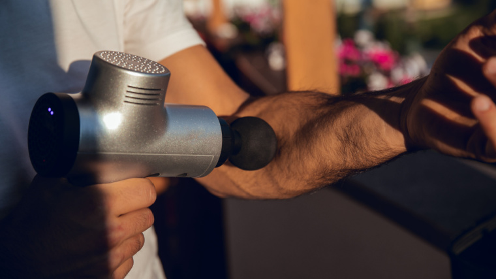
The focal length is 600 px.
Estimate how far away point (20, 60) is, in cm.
62.8
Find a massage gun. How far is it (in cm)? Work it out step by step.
Position in the image: (136, 129)
Opposite edges: (30, 119), (275, 141)
Apparent span = √((275 - 30)² + (141 - 119)²) = 246 px
Actual span ≈ 21.0 cm
Depth = focal length · actual span / apparent span = 600 · 21.0 / 246 = 51.2 cm
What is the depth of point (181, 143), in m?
0.552
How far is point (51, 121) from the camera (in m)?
0.493
